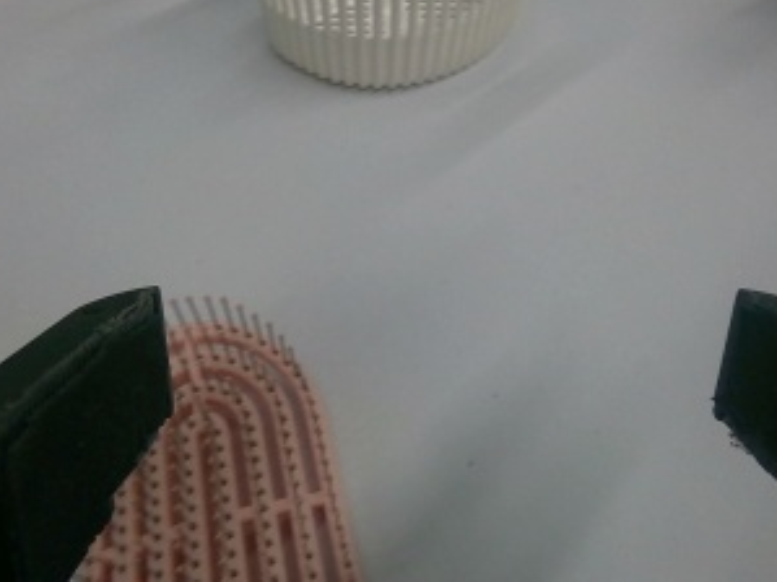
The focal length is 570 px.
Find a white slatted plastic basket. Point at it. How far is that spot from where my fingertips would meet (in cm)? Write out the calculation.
Where the fingertips would meet: at (440, 307), depth ≈ 11.4 cm
White slatted plastic basket: at (378, 22), depth ≈ 24.9 cm
Forward = object depth - fingertip depth = 24.9 - 11.4 = 13.5 cm
Right of the fingertips ≈ -1.6 cm
Down from the fingertips ≈ -11.7 cm
Straight-line distance = √(forward² + right² + down²) = √(13.5² + (-1.6)² + (-11.7)²) = 17.9 cm
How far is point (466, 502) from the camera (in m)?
0.173
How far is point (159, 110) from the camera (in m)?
0.273
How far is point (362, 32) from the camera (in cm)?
25.4
